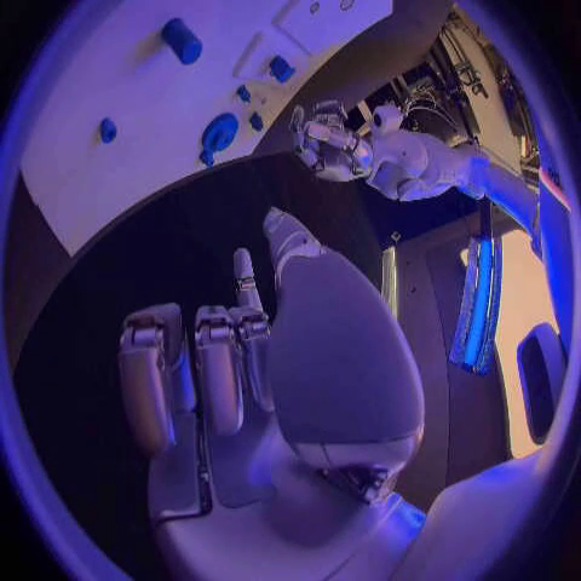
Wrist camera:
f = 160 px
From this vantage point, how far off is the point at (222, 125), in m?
0.178

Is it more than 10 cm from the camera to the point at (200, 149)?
yes

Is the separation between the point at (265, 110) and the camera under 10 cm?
no

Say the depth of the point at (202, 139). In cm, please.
18.6

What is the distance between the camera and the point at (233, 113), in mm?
184

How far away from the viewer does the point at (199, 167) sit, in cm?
24.0

